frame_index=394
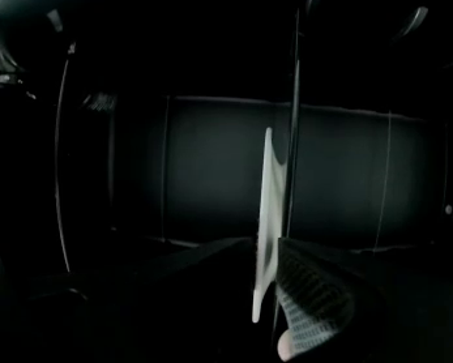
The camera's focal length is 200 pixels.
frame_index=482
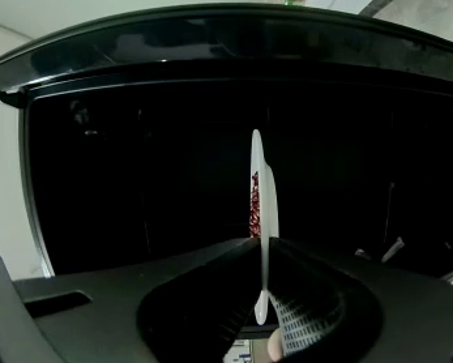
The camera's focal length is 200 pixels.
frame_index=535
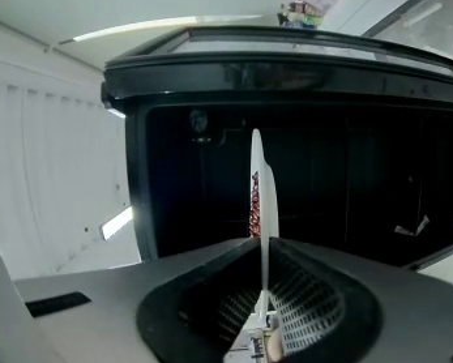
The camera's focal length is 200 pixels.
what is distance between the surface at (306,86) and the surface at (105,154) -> ~3.687m
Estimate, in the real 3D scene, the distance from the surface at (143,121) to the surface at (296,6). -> ~1.177m
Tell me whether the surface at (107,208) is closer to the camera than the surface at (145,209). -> No
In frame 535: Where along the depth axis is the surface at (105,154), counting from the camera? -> ~3.175m
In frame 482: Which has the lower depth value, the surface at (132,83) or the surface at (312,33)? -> The surface at (312,33)
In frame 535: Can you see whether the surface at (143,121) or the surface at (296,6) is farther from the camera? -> The surface at (296,6)
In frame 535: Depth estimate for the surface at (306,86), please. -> ~0.205m
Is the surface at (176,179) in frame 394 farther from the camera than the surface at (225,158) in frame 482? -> No
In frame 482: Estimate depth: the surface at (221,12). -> ~0.121m
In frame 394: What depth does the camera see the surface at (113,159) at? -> ~0.395m
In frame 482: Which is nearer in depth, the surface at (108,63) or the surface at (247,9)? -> The surface at (247,9)
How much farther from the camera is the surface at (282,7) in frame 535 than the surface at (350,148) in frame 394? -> 0.614m
